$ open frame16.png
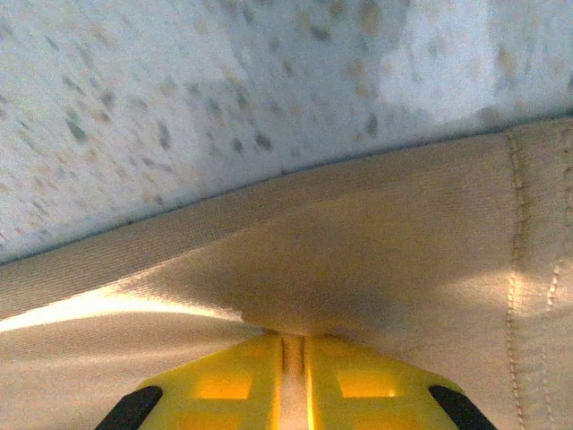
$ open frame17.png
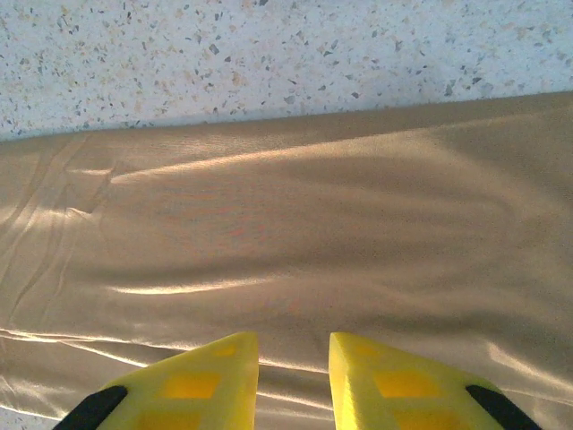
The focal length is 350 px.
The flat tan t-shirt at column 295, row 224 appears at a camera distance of 164 mm.
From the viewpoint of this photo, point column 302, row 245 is 166 mm away.
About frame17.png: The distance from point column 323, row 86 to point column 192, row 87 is 60 mm.
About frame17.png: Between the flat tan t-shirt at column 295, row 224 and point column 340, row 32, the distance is 82 mm.
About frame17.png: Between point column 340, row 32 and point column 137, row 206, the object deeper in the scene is point column 137, row 206.
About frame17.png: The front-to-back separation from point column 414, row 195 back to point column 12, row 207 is 70 mm.
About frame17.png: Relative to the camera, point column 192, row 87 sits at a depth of 159 mm.
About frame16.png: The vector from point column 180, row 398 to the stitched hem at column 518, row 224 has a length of 70 mm.
